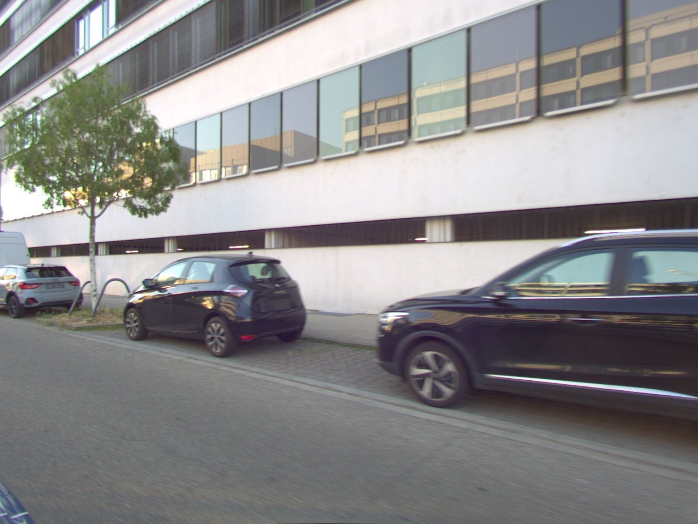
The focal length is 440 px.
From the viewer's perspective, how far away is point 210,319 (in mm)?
6874

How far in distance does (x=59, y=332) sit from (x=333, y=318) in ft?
19.7

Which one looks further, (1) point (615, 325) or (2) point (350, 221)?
(2) point (350, 221)

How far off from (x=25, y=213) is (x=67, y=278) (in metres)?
18.6

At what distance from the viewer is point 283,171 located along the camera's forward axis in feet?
41.4

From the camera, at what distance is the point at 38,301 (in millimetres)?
11428

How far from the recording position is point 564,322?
3623 millimetres

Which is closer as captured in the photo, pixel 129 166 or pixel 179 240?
pixel 129 166

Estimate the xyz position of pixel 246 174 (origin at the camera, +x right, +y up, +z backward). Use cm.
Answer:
(-321, 265, -1339)

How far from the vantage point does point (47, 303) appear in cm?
1166

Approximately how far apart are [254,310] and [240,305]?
0.73ft

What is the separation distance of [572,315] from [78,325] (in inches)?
387

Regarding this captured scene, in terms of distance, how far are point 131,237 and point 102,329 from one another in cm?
914

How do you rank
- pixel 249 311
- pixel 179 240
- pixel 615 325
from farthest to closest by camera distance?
1. pixel 179 240
2. pixel 249 311
3. pixel 615 325

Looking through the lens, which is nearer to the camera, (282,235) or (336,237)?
(282,235)

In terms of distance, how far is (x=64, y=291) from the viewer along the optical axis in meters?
12.1

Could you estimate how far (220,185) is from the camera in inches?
561

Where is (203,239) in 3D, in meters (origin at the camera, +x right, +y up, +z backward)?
(-5.62, 0.87, -16.58)

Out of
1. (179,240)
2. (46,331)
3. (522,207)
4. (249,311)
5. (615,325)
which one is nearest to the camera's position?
(615,325)

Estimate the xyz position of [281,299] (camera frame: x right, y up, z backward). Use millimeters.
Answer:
(-1069, -567, -6809)

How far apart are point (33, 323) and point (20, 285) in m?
1.52

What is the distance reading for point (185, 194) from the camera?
50.4 feet

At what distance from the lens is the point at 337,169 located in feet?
37.7
